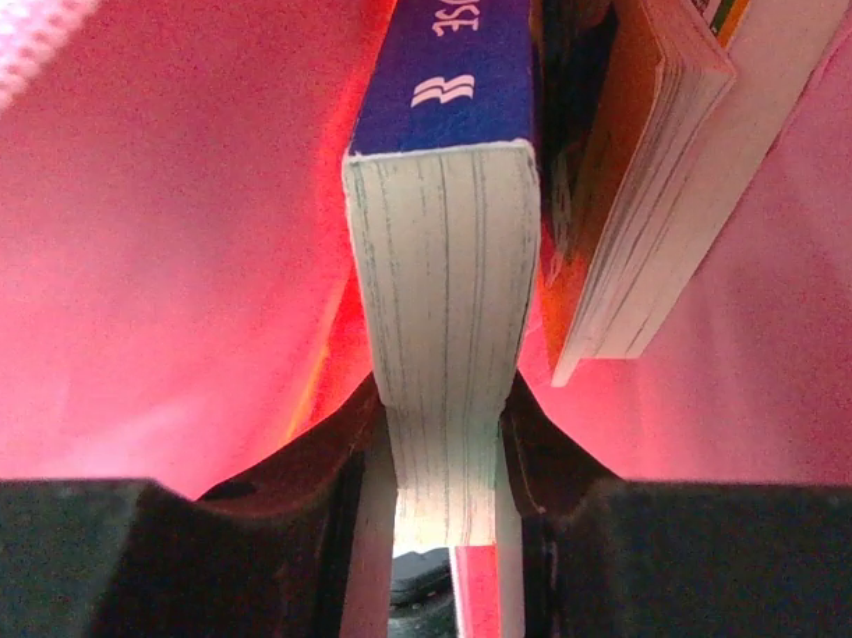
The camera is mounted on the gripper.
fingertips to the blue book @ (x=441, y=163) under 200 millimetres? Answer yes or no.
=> Yes
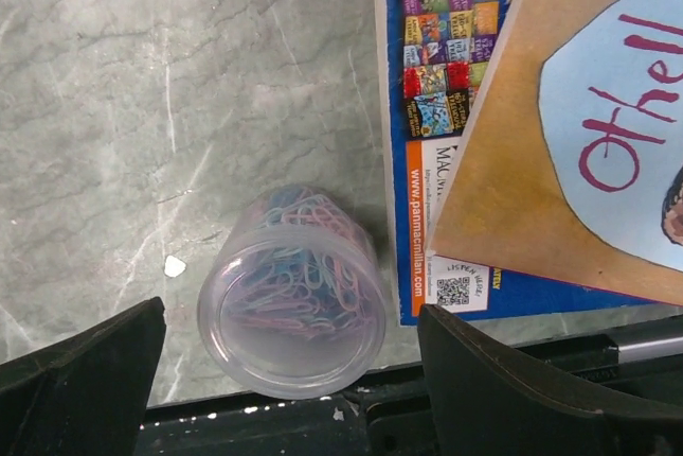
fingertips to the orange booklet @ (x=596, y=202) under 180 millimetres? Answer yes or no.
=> Yes
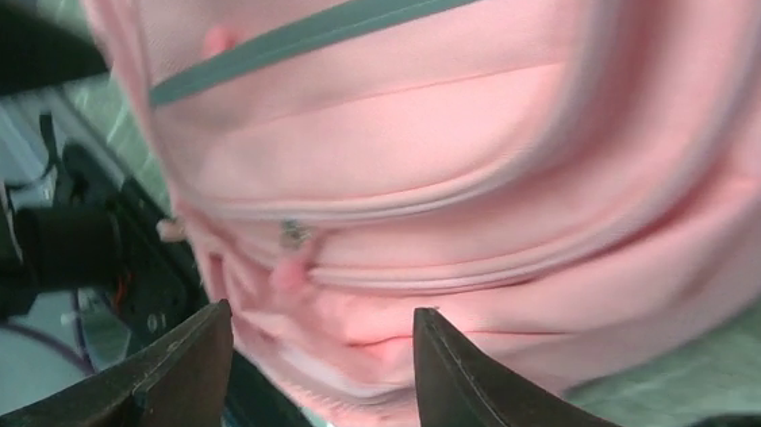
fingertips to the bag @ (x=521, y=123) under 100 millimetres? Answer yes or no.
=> Yes
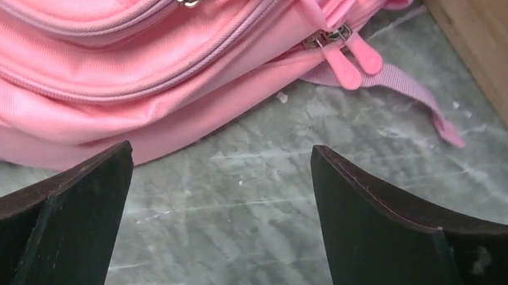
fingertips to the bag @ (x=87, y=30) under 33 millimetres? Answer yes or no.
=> No
